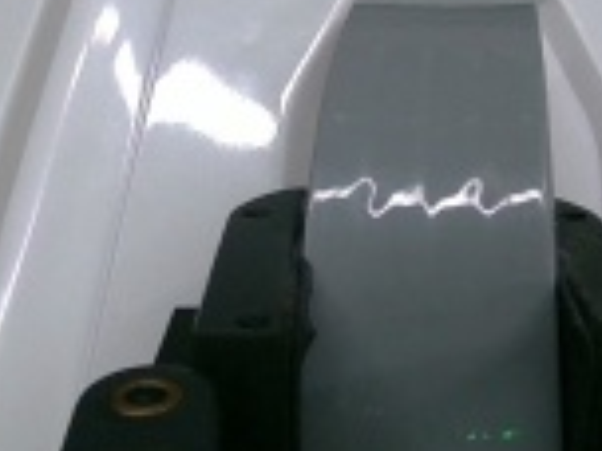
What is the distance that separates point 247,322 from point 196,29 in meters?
0.12

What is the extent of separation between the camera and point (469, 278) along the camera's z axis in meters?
0.09

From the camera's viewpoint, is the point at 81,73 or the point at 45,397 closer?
the point at 45,397

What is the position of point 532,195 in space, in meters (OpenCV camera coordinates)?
(0.026, -0.003, 0.094)

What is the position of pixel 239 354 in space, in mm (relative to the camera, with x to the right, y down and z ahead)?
(-5, 12, 78)

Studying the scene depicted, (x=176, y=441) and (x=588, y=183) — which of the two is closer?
(x=176, y=441)

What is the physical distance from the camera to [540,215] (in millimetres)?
93

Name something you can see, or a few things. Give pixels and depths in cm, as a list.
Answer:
- grey handle [429,322]: 8.9 cm

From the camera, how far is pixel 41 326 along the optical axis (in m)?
0.15

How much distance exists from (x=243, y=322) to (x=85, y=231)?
91 millimetres

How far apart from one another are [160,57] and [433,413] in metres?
0.12

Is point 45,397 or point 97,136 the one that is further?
point 97,136

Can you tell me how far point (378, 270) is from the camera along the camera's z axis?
0.302ft

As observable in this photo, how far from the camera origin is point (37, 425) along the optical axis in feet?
0.44

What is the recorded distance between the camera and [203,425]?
0.07 meters

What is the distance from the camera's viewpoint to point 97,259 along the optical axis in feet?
0.52

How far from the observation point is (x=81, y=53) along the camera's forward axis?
184 mm
